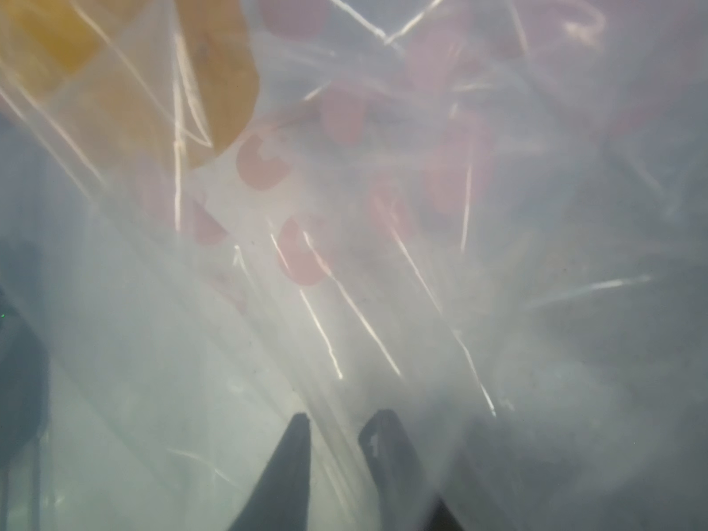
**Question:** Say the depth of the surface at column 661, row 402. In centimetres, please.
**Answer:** 9

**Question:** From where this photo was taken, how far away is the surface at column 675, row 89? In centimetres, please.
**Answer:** 10

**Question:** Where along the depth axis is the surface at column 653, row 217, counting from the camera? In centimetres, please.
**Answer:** 10

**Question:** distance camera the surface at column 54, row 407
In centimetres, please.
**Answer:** 18

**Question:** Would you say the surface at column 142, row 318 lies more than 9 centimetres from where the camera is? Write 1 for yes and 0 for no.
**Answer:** 1

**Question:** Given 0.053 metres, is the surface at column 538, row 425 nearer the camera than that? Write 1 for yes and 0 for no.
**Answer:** 0

